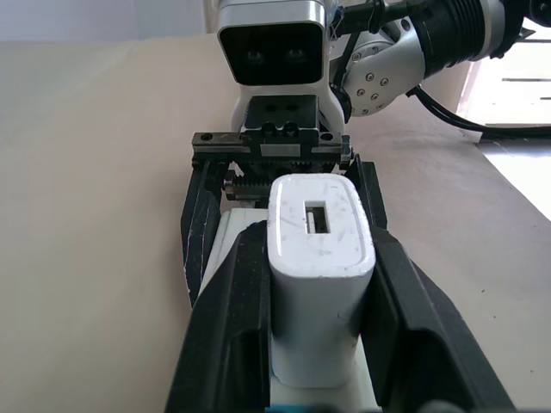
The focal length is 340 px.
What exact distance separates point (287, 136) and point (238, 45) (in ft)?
0.142

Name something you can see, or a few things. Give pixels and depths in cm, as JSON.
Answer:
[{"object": "white charger", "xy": [319, 283], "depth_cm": 6.6}]

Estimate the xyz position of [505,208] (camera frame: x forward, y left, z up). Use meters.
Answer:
(0.229, -0.157, 0.000)

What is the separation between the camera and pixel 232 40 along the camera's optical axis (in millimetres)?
135

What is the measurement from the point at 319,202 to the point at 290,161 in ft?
0.265

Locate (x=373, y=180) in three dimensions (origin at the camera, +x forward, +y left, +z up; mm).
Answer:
(171, -49, 14)

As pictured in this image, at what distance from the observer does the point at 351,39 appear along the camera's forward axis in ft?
0.704

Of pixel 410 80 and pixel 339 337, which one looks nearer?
pixel 339 337

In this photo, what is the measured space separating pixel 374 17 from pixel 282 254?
14.1 cm

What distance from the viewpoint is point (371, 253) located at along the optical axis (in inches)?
2.75

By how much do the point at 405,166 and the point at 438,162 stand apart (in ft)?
0.097

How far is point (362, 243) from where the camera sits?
0.071 metres

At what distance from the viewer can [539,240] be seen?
8.06 inches

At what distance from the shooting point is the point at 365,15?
0.157m

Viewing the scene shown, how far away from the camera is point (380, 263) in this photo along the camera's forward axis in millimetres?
72

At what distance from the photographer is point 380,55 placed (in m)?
0.216

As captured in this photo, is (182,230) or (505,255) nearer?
(182,230)

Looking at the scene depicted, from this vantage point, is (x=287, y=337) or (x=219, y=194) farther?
(x=219, y=194)
